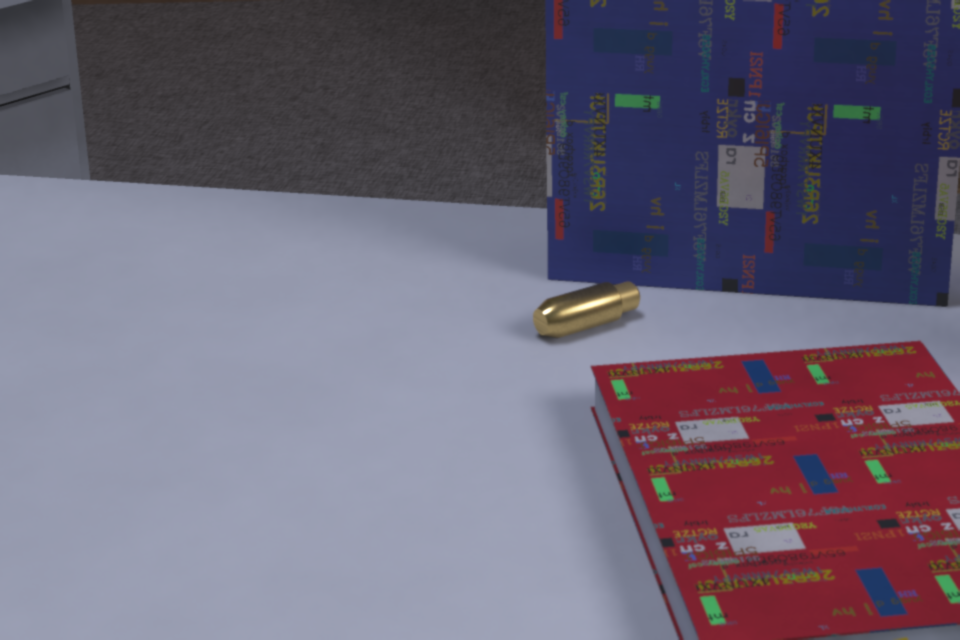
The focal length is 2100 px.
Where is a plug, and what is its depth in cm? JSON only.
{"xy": [585, 308], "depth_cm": 97.3}
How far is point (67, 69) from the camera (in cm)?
214.4
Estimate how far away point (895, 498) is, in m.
0.797
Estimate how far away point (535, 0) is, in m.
3.740
